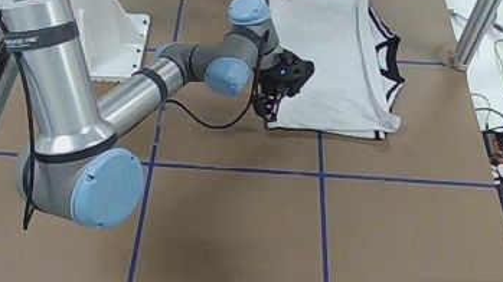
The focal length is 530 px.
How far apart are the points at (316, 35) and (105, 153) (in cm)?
97.8
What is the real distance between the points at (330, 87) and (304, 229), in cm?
44.5
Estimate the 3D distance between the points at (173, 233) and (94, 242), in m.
0.169
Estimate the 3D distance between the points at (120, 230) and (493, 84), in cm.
116.5
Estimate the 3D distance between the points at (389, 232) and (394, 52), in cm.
57.7
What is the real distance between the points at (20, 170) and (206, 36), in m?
0.866
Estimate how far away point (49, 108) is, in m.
0.690
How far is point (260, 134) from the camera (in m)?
1.306
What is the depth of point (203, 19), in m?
1.563
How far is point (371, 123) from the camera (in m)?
1.313
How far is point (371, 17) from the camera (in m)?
1.552
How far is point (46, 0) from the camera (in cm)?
64.0
